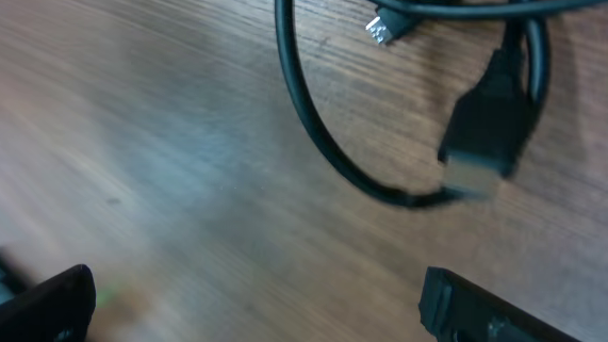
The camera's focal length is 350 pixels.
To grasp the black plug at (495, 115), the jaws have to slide right.
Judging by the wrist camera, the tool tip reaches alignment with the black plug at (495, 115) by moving up.
